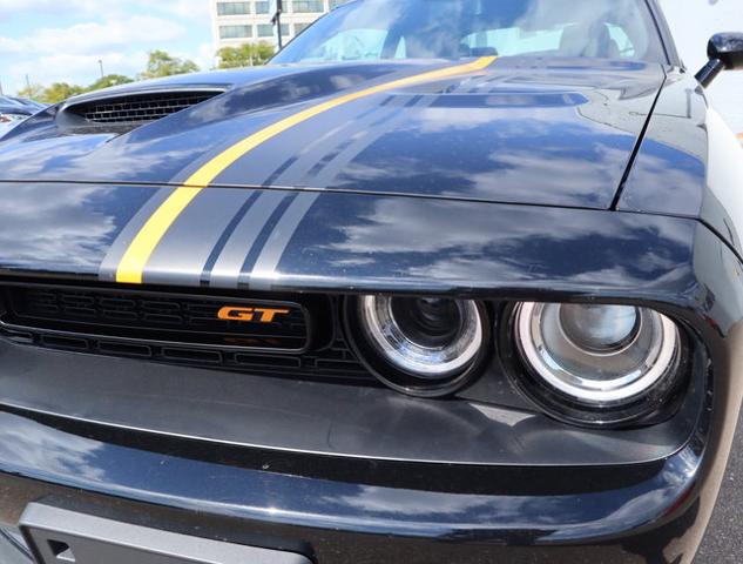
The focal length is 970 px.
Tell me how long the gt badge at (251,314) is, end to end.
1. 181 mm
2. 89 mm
2
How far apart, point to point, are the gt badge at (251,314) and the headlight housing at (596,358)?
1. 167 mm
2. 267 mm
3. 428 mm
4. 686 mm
3
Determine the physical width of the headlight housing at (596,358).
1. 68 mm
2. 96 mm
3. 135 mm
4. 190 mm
4
